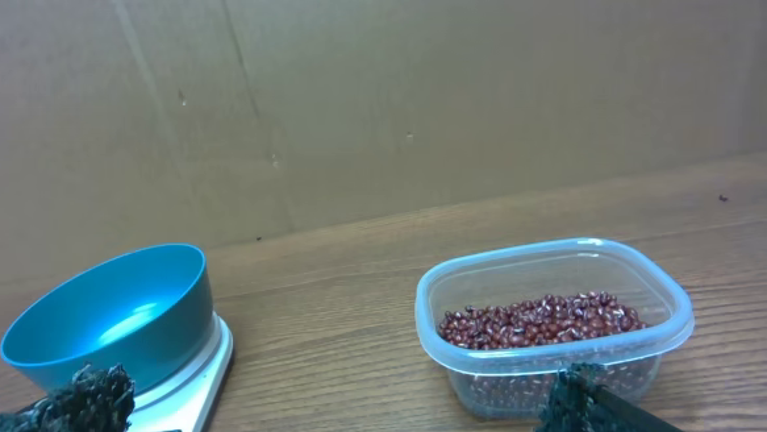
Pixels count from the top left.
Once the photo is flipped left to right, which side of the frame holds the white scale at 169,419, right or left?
right
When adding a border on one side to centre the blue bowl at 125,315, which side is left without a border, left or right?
right
